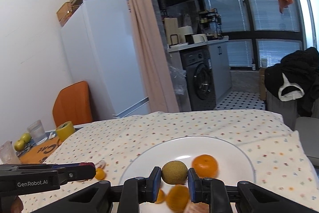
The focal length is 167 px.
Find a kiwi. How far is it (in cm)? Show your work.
Position in the image: (174, 172)
Opposite edges: (174, 160), (174, 185)
Apparent size = 185 - 160 = 25 px
Physical size ≈ 2.1 cm
Distance = focal length * physical size / apparent size = 167 * 2.1 / 25 = 14.0 cm
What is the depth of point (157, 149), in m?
0.31
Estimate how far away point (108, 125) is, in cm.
56.7
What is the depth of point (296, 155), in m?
0.25
